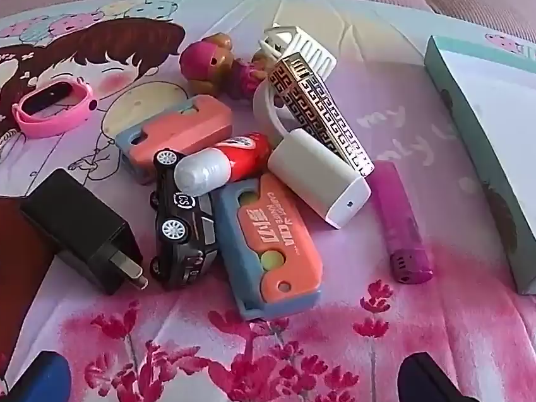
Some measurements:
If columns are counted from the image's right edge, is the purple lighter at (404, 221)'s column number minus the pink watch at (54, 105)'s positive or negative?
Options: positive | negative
negative
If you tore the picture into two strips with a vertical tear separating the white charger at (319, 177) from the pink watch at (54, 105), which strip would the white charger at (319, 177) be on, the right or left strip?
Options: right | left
right
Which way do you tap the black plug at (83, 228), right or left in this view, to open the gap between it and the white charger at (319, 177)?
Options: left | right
left
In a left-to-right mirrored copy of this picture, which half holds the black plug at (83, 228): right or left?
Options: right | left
right
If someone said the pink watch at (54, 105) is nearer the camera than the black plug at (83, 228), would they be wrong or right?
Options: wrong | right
wrong
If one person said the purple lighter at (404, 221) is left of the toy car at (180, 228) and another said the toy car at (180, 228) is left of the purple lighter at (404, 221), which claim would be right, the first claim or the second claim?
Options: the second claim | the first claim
the second claim
